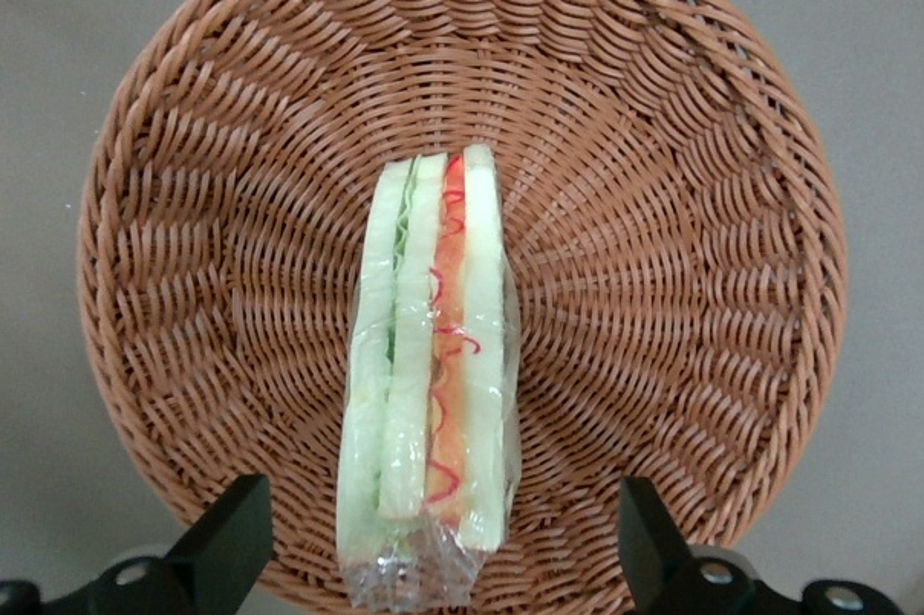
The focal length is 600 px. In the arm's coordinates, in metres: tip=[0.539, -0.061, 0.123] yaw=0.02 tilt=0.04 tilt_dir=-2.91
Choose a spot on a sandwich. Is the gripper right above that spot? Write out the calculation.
Sandwich: at (436, 364)
Going straight down, the gripper lands at: (451, 478)
Offset right in the image: about -0.005 m
Offset up in the image: about 0.027 m
Image right, in the arm's axes = (cos(yaw), sin(yaw)) = (cos(0.02), sin(0.02)) = (1.000, 0.020)
Image up, in the arm's axes = (-sin(yaw), cos(yaw)) = (-0.020, 1.000)
Move = offset right * image right + offset up * image up = -0.005 * (1.000, 0.020) + 0.027 * (-0.020, 1.000) = (-0.006, 0.027) m
New position = tip + move = (0.539, -0.061) + (-0.006, 0.027) = (0.533, -0.034) m
Length of the move = sqrt((-0.006)^2 + 0.027^2) = 0.028 m
Lined up (within 0.02 m)? 0.028 >= 0.02, so no
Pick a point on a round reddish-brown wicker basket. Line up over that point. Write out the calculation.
Round reddish-brown wicker basket: at (689, 273)
Going straight down, the gripper lands at: (451, 478)
Offset right in the image: about 0.094 m
Offset up in the image: about 0.044 m
Image right, in the arm's axes = (cos(yaw), sin(yaw)) = (cos(0.02), sin(0.02)) = (1.000, 0.020)
Image up, in the arm's axes = (-sin(yaw), cos(yaw)) = (-0.020, 1.000)
Move = offset right * image right + offset up * image up = 0.094 * (1.000, 0.020) + 0.044 * (-0.020, 1.000) = (0.093, 0.046) m
New position = tip + move = (0.539, -0.061) + (0.093, 0.046) = (0.632, -0.015) m
Length of the move = sqrt(0.093^2 + 0.046^2) = 0.104 m
Lined up to begin with (within 0.02 m)? 0.104 >= 0.02, so no
